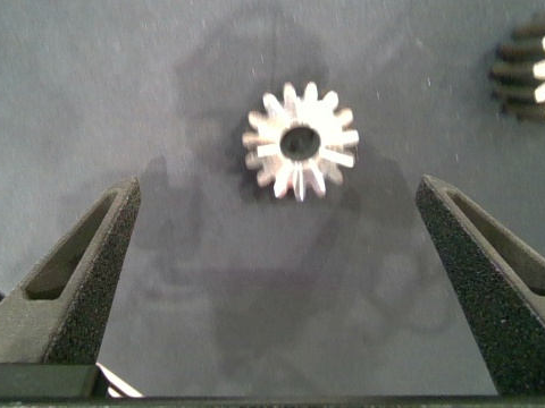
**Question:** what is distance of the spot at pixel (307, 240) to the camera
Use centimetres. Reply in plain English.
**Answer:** It's 17.6 centimeters away.

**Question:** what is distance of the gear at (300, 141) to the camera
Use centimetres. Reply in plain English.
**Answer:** It's 13.9 centimeters away.

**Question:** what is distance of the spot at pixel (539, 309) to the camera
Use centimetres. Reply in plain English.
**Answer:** It's 7.7 centimeters away.

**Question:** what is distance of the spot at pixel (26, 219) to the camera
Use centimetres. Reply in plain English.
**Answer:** It's 17.1 centimeters away.

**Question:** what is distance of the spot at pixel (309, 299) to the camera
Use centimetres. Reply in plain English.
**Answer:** It's 18.8 centimeters away.

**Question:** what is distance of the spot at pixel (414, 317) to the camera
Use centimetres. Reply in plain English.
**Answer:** It's 19.2 centimeters away.

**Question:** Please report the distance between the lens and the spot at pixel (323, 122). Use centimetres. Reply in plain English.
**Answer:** Looks like 13.2 centimeters.

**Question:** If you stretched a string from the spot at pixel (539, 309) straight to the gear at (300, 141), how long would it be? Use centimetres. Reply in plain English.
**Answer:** approx 8.8 centimeters

